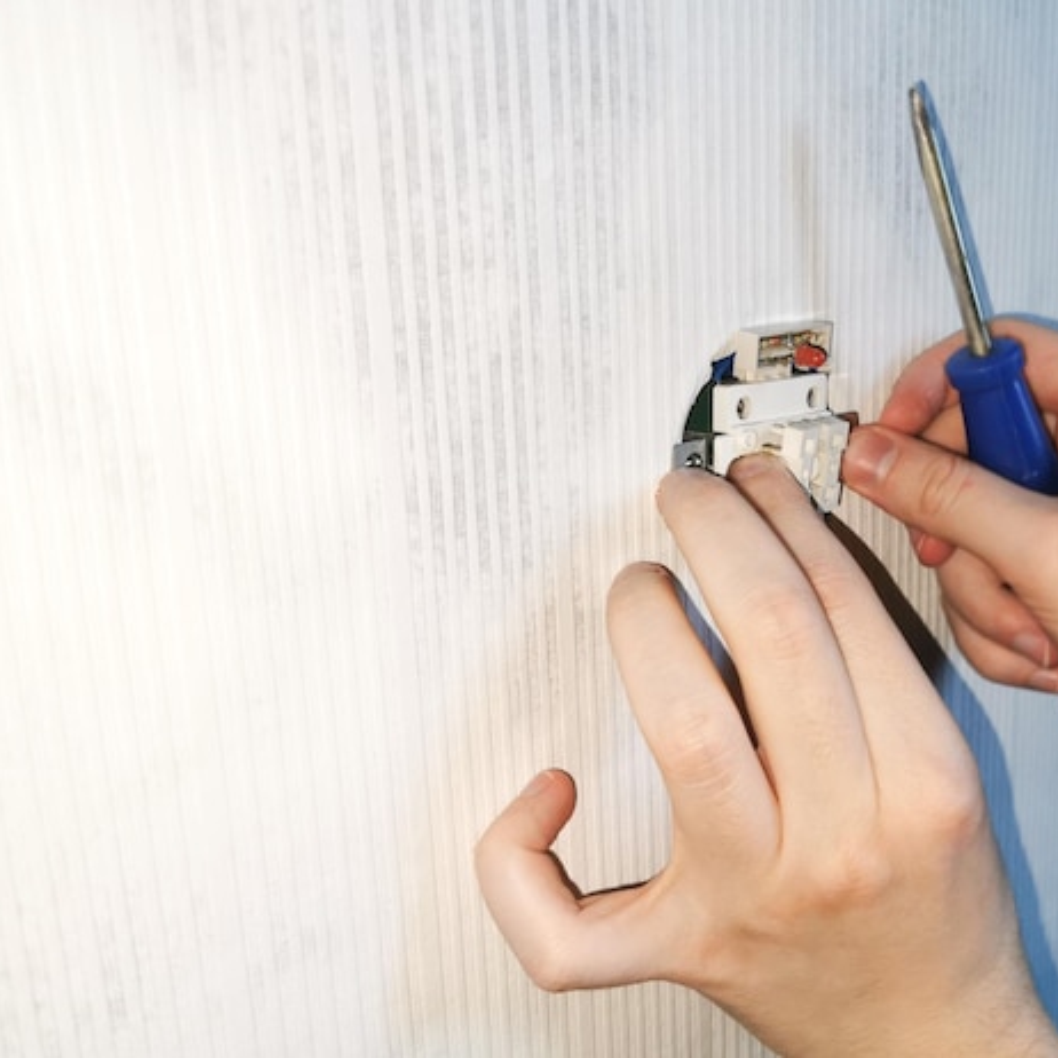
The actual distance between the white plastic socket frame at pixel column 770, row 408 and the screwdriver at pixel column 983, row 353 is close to 73mm.
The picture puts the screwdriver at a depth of 626mm.
